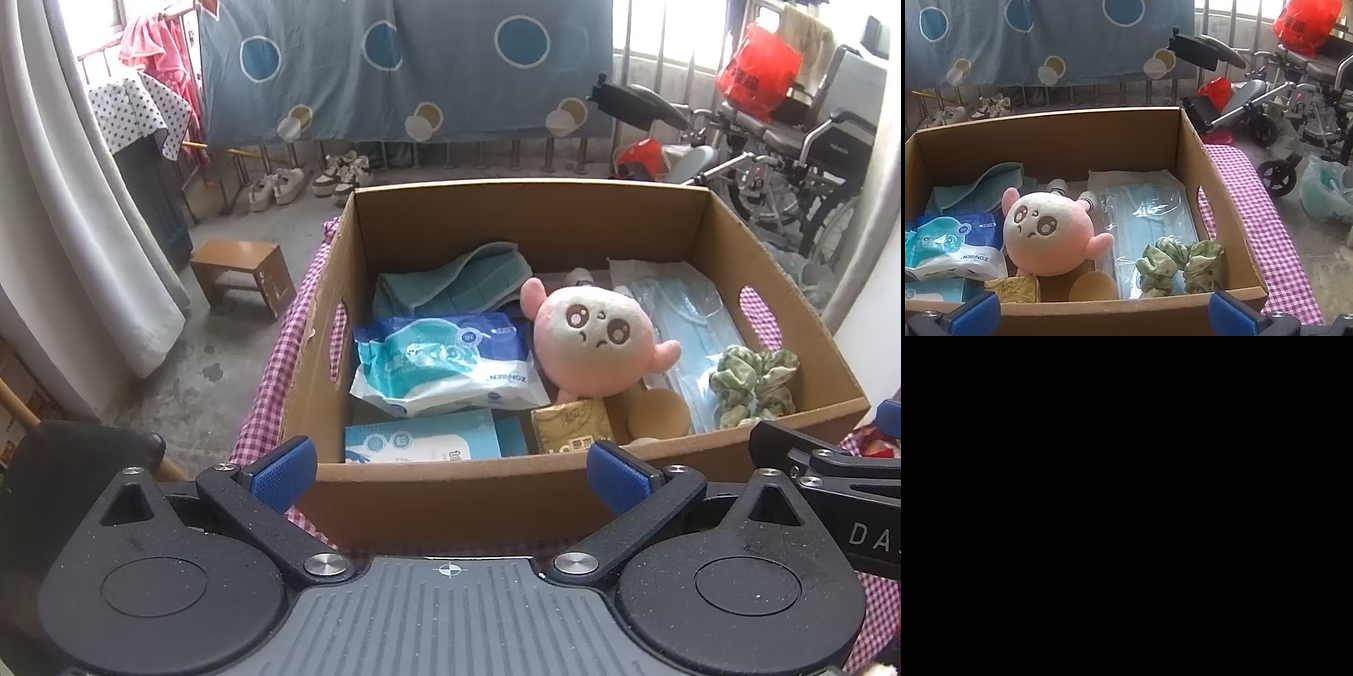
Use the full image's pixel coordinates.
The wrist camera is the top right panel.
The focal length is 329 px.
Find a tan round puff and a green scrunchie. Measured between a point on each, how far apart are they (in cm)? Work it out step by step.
Tan round puff: pixel (1093, 287), depth ~ 30.4 cm
Green scrunchie: pixel (1176, 263), depth ~ 27.7 cm
Gap in the image plane ~ 7.7 cm
Depth gap = 30.4 - 27.7 = 2.7 cm
Total distance = sqrt(gap in the image plane**2 + depth gap**2) = sqrt(7.7**2 + 2.7**2) = 8.2 cm
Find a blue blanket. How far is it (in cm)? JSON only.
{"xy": [1038, 10], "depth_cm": 134.3}
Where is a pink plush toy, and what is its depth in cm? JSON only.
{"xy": [1045, 231], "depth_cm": 29.3}
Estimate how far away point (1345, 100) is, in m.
0.811
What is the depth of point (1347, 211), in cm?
91.1
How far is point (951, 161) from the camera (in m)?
0.400
